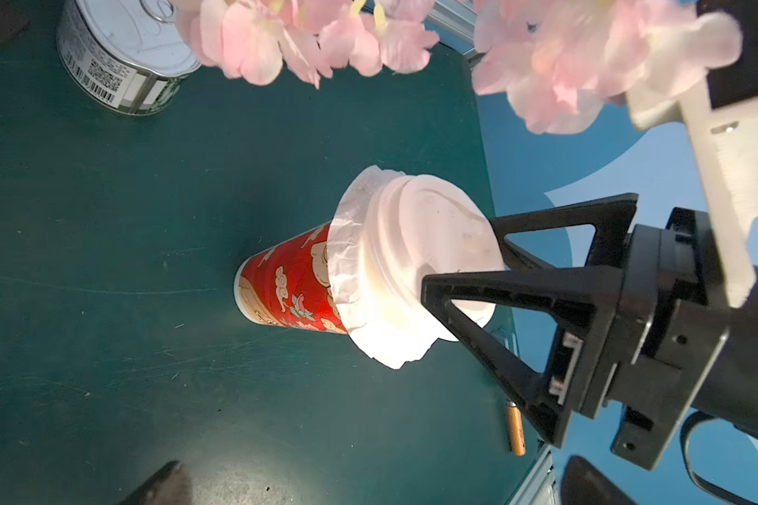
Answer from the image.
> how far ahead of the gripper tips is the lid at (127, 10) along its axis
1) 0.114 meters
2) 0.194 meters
2) 0.194 meters
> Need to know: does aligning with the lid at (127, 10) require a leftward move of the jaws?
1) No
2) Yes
2) Yes
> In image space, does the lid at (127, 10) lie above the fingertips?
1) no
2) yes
2) yes
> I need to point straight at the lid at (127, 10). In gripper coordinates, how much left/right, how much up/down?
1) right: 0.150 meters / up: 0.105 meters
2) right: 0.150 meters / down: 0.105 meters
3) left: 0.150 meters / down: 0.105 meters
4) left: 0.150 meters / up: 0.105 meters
4) left: 0.150 meters / up: 0.105 meters
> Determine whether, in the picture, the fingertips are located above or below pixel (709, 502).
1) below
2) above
2) above
